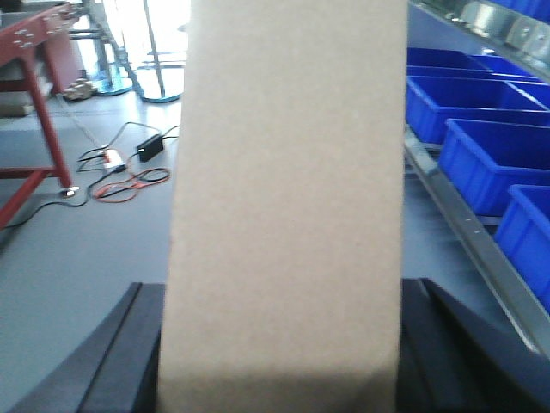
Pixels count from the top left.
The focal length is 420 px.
What distance separates the surface at (120, 286) from the cardboard box at (288, 172)? Use a full sentence.

The segment joining the surface at (120, 286) and the cardboard box at (288, 172) has a length of 161.6 cm.

In this picture, how far from the camera is the cardboard box at (288, 172)? Use a full sentence.

The z-distance from the camera to the cardboard box at (288, 172) is 8.1 cm.

How far does the surface at (262, 146) lie from the point of view of this shot? Use a full sentence.

As far as I can tell, the surface at (262, 146) is 8.2 cm from the camera.

